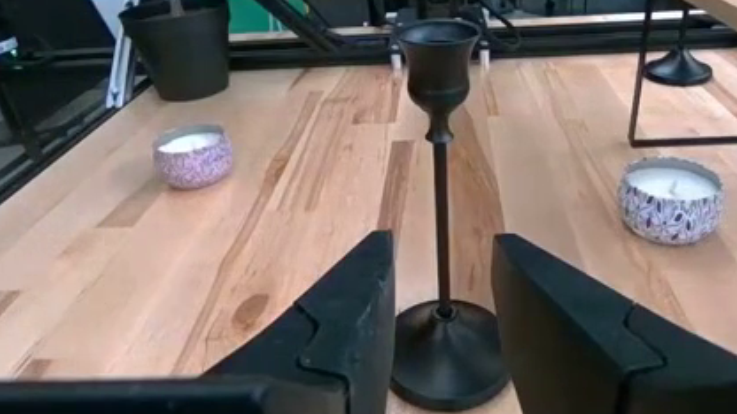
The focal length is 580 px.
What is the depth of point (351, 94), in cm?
63.8
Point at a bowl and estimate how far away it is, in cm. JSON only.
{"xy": [193, 154], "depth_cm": 45.8}
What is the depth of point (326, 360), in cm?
6.0
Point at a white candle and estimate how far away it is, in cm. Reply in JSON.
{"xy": [677, 183], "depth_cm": 37.0}
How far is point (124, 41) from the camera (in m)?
0.653
